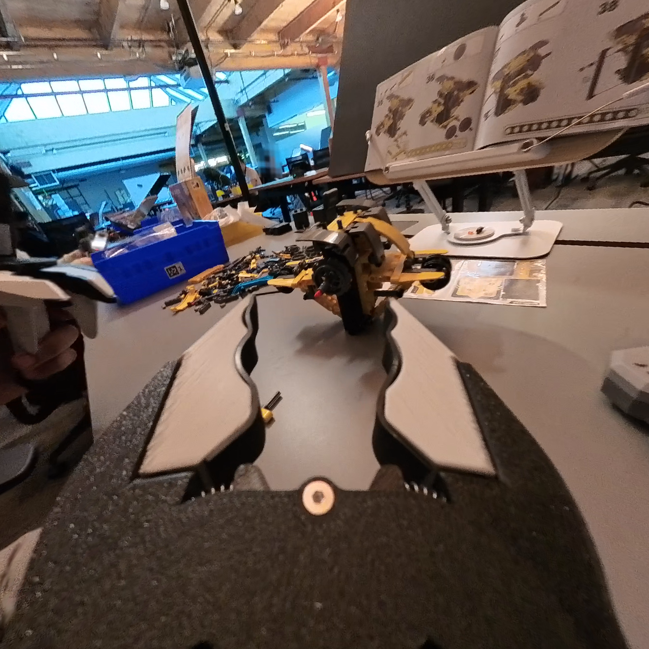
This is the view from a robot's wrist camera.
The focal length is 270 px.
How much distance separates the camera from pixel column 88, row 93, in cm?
approximately 496.0 cm
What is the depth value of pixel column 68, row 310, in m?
approximately 0.235 m
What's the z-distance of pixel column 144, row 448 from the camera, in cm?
approximately 6.4 cm
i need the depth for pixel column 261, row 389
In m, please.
approximately 0.275 m
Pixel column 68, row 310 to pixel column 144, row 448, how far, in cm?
approximately 25.1 cm
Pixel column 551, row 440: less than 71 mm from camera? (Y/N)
N
